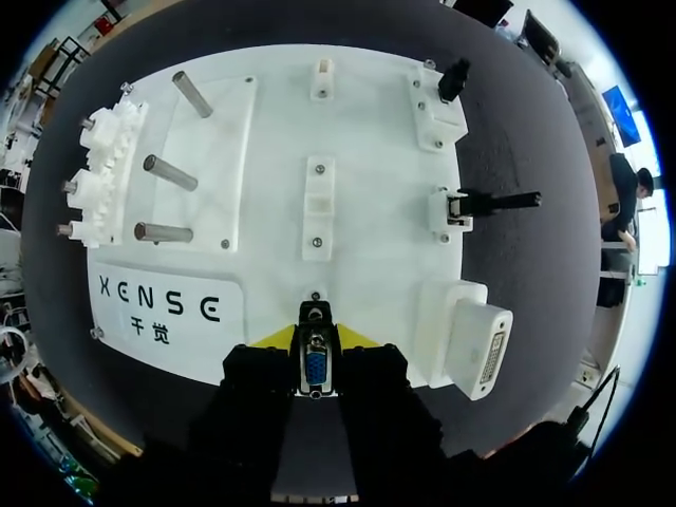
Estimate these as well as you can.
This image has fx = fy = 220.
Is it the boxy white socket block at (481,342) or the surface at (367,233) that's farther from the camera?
surface at (367,233)
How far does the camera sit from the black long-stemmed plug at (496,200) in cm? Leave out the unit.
7.5
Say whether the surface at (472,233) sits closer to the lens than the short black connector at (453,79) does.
No
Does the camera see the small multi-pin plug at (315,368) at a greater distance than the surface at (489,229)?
No
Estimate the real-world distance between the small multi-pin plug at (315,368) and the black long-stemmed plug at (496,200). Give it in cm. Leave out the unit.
10.3
